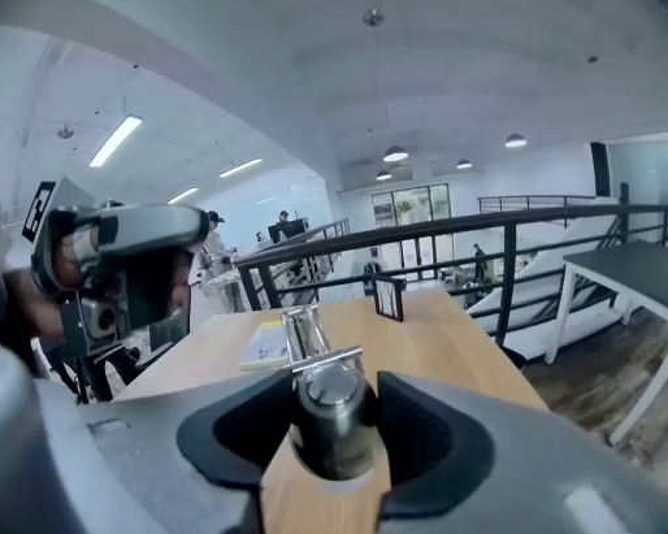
1. Judging from the image, how far is the surface at 257,268 from the surface at 476,156 in m?
8.11
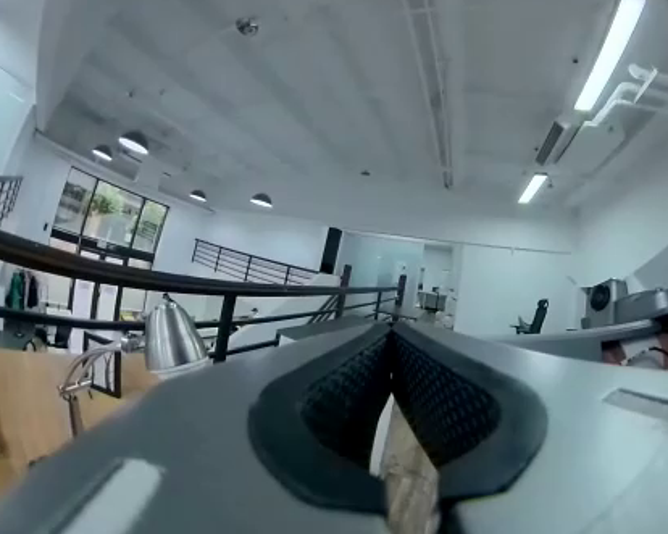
2. Judging from the image, how far is the surface at 268,84 from the surface at 349,129 in m?
1.60
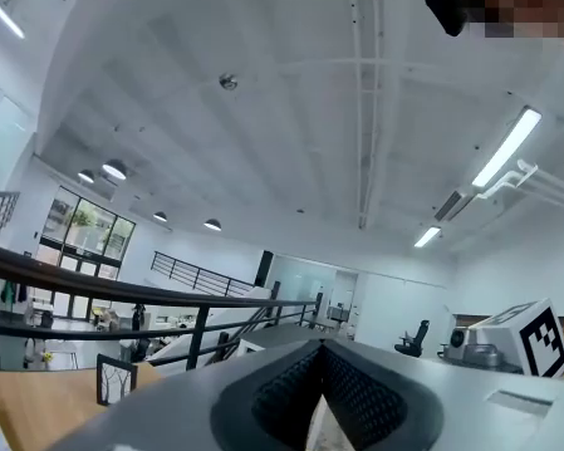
3. Judging from the image, how far is the surface at 406,146 from the surface at 397,132 in m?
0.29
